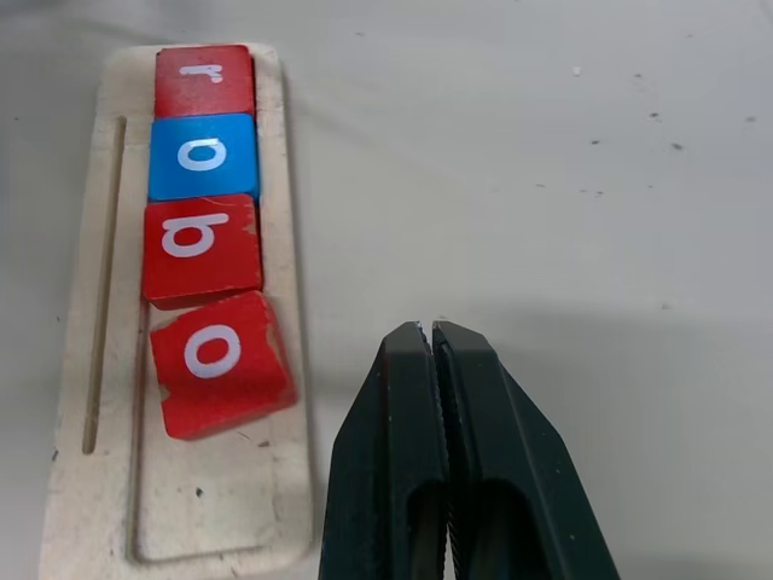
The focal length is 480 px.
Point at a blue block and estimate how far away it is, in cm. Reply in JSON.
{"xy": [202, 156], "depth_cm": 14.6}
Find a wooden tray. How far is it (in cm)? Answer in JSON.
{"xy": [146, 506], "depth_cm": 11.3}
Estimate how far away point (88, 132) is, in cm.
16.0
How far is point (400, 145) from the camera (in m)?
0.168
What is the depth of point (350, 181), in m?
0.160
